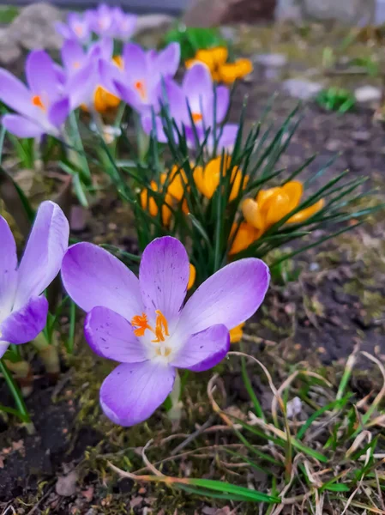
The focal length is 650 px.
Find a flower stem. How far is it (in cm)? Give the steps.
Pixel: (175, 403)
Edge pixels: (173, 430), (177, 371)
Apparent size = √((177 - 173)² + (430 - 371)²) = 59 px
Physical size ≈ 2.6 cm
Distance from the camera = focal length × physical size / apparent size = 650 × 2.6 / 59 = 28.6 cm
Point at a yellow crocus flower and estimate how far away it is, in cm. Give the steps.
Pixel: (271, 212)
Edge pixels: (230, 251), (303, 191)
Apparent size = √((303 - 230)² + (251 - 191)²) = 94 px
Physical size ≈ 4.2 cm
Distance from the camera = focal length × physical size / apparent size = 650 × 4.2 / 94 = 29.0 cm
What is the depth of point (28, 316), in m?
0.224
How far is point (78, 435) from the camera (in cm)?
29.6
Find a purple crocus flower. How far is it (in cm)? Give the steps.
Pixel: (156, 318)
Edge pixels: (87, 341), (267, 281)
Apparent size = √((267 - 87)² + (341 - 281)²) = 190 px
Physical size ≈ 7.0 cm
Distance from the camera = focal length × physical size / apparent size = 650 × 7.0 / 190 = 23.9 cm
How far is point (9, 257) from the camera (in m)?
0.254
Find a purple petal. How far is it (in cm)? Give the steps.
Pixel: (42, 252)
Edge pixels: (18, 308), (57, 205)
Apparent size = √((57 - 18)² + (308 - 205)²) = 110 px
Physical size ≈ 4.1 cm
Distance from the camera = focal length × physical size / apparent size = 650 × 4.1 / 110 = 24.2 cm
